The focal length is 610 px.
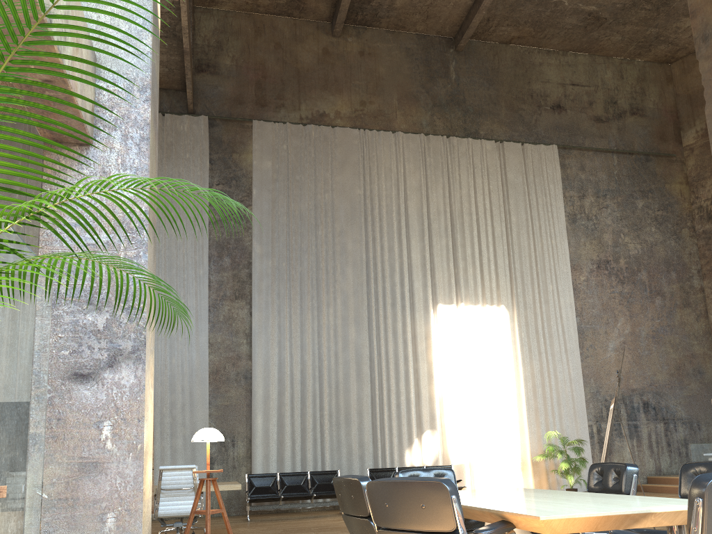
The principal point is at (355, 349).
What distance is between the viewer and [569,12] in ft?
49.1

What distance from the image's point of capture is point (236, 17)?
1442 cm

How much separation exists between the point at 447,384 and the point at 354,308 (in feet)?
8.83

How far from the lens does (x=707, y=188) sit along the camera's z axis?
16.1 metres

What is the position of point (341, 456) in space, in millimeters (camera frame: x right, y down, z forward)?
(-300, 2251, 12871)

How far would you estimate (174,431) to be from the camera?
40.1 feet

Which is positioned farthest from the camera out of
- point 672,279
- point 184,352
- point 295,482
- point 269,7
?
point 672,279

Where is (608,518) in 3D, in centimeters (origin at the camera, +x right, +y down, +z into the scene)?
(118, 79, 287)

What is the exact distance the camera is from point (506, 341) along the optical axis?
14199 millimetres

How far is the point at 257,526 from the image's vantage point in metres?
10.1

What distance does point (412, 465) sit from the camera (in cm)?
1315

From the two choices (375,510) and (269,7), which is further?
(269,7)

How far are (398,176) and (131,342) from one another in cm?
1122

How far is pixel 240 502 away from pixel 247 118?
855 cm

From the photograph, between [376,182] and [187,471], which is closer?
[187,471]

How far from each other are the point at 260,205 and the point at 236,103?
8.45 feet

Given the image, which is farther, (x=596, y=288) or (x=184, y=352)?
(x=596, y=288)

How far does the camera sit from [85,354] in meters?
4.15

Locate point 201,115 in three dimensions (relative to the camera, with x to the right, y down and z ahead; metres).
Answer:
(-3.44, -5.24, 13.65)

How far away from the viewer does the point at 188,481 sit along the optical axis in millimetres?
7314

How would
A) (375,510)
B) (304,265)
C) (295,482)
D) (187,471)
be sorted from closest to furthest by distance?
1. (375,510)
2. (187,471)
3. (295,482)
4. (304,265)

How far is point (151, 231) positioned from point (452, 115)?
487 inches

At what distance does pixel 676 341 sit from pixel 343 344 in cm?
868
